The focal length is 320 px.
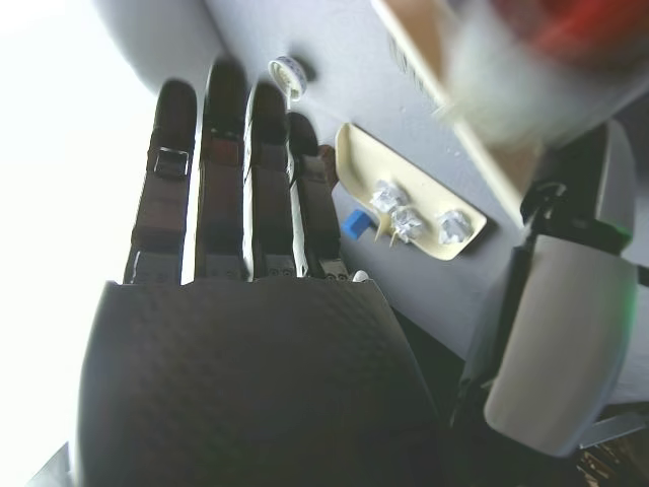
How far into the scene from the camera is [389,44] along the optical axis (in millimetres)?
240

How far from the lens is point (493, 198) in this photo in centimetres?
27.6

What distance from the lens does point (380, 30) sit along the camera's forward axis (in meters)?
0.238

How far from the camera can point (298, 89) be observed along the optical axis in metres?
0.350
